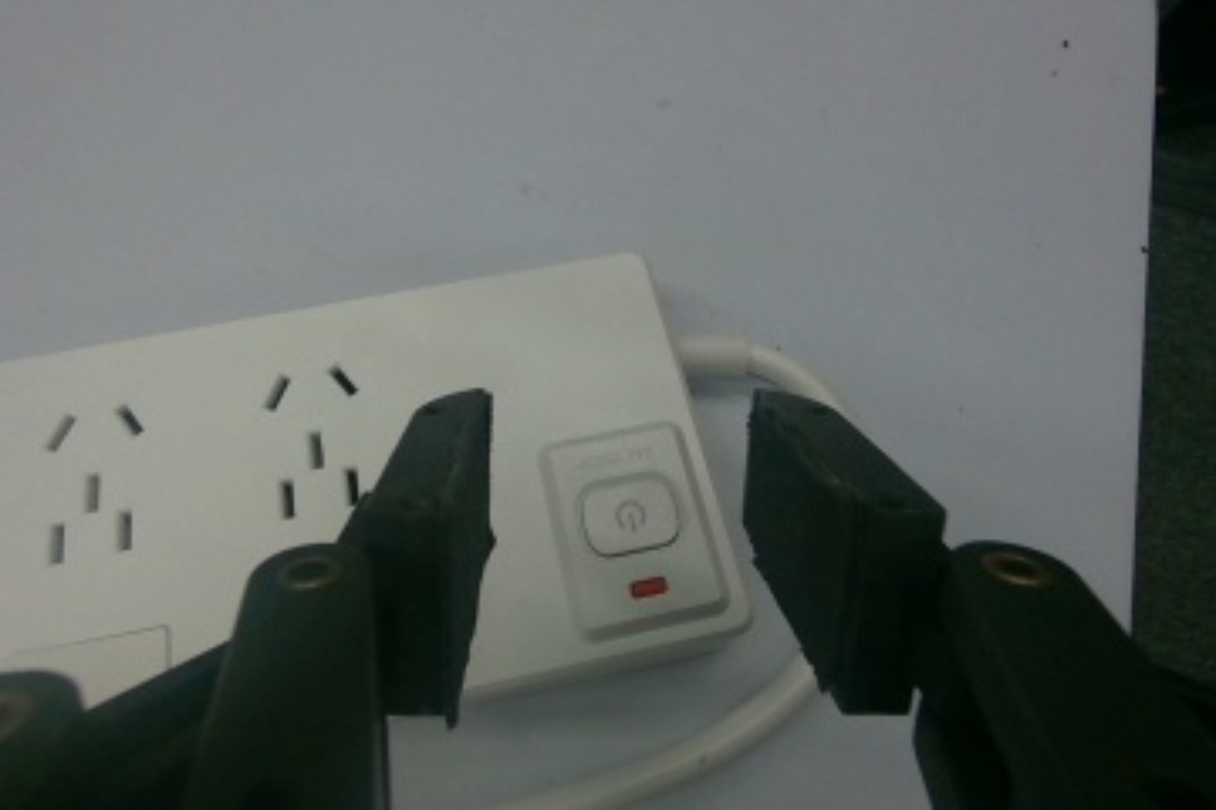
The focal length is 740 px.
Is it wrong to say that the power button at (x=623, y=514) sits left of the strip from the camera's point of view? yes
If a detector's box for the power button at (x=623, y=514) landed squarely on the strip, is the box displaced to the left or right of where it belongs? left
